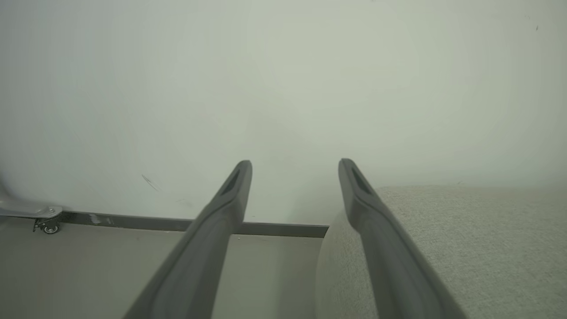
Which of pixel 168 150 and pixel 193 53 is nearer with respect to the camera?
pixel 193 53

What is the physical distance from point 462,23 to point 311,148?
14.55 inches

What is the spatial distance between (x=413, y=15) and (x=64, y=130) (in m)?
0.810

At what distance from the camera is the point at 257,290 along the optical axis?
0.533 metres

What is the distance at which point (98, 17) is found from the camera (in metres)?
0.409

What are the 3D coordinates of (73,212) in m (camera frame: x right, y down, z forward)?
(-0.640, 0.108, 0.651)

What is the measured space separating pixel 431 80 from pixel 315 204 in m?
0.390

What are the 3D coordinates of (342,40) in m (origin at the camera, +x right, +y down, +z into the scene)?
(0.112, -0.258, 0.413)

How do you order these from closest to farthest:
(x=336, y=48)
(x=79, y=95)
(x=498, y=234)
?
(x=498, y=234) < (x=336, y=48) < (x=79, y=95)

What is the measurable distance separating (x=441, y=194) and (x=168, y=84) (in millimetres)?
533

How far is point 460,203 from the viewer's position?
253mm

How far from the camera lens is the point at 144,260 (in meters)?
0.581

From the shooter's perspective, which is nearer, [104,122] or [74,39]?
[74,39]

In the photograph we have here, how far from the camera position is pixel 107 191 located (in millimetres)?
614

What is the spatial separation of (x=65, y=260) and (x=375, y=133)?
0.850 meters

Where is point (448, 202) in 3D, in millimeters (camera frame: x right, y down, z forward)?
(195, 30, 256)

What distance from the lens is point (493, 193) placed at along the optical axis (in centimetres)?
27.6

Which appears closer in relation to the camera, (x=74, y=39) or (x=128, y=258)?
(x=74, y=39)

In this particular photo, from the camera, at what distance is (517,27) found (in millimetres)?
375

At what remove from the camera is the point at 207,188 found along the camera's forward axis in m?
0.601

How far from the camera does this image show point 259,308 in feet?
1.633

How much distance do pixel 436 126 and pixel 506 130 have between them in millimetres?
163

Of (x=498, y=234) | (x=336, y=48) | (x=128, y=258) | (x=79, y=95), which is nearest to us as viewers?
(x=498, y=234)
